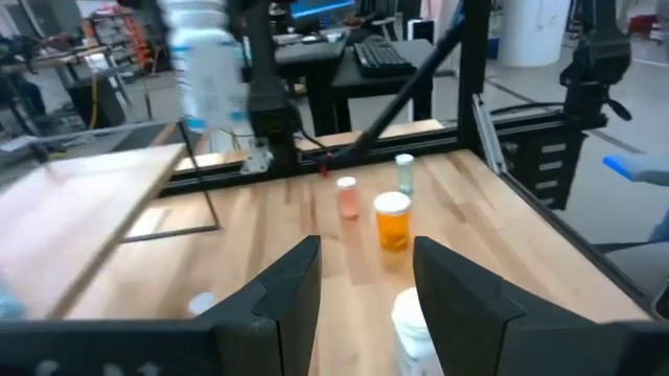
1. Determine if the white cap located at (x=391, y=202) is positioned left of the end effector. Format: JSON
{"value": false}
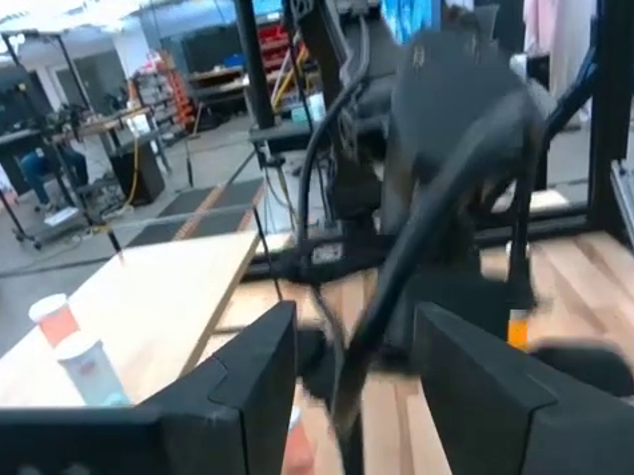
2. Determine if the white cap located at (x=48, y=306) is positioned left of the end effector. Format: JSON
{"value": true}
